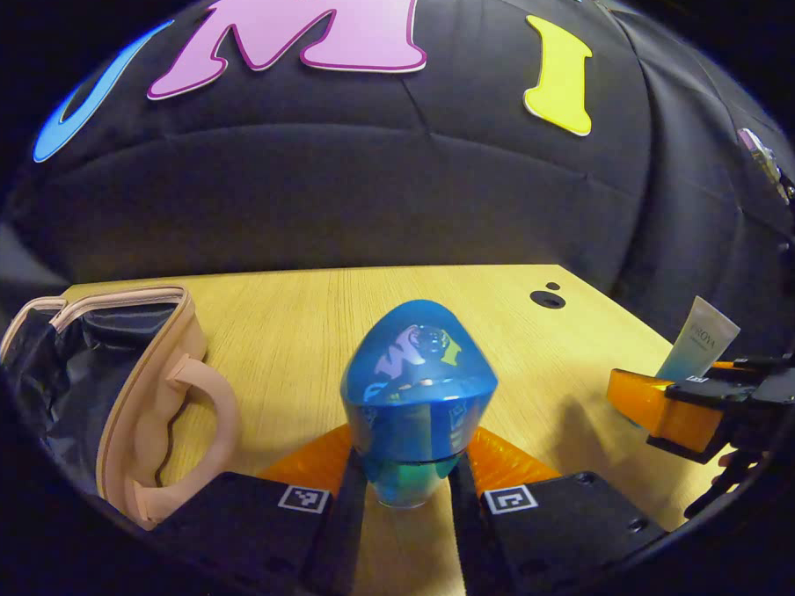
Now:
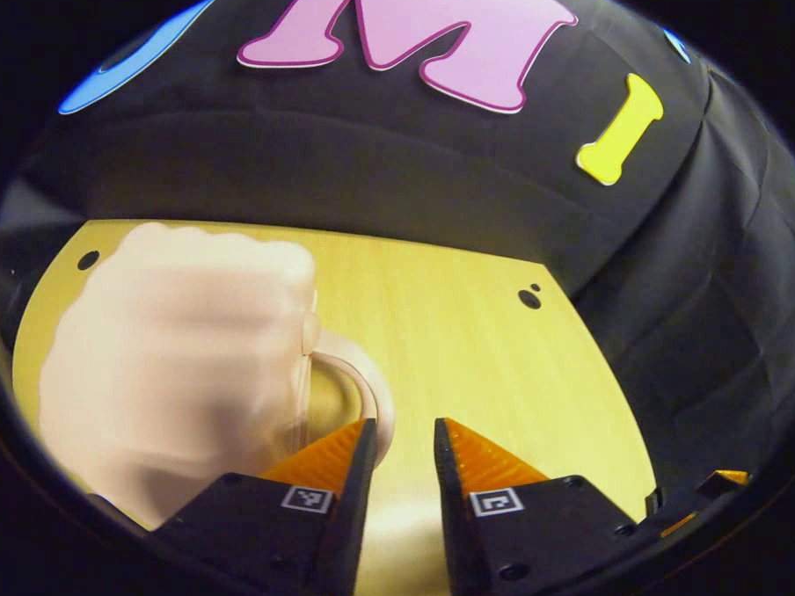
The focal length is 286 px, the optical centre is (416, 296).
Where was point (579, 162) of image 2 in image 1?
[533, 110]
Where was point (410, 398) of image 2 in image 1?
hidden
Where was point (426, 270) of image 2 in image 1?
[394, 287]
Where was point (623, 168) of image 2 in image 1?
[589, 113]
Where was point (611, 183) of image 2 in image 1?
[586, 132]
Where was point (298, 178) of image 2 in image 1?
[222, 199]
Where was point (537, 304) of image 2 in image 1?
[560, 302]
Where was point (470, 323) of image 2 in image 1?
hidden
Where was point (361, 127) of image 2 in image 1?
[264, 126]
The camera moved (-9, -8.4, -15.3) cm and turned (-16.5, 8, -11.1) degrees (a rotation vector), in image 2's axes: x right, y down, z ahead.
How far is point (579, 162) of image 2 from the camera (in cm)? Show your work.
Same point in image 1: (533, 110)
Lens distortion: too large to triangulate
Estimated depth ≈ 38.7 cm
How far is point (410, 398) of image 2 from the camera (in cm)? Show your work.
Same point in image 1: hidden, so can't triangulate
Estimated depth ≈ 33.3 cm
